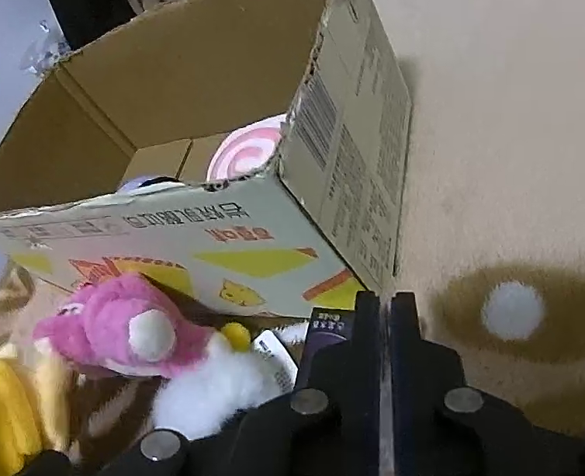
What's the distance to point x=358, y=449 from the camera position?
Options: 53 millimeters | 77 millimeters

77 millimeters

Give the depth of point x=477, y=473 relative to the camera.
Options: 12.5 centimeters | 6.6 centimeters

6.6 centimeters

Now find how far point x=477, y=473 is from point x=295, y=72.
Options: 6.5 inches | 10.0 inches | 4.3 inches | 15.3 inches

10.0 inches

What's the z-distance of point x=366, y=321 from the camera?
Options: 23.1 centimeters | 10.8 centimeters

10.8 centimeters

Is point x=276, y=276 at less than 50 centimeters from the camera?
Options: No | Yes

Yes

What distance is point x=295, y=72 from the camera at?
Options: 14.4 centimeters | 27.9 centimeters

27.9 centimeters

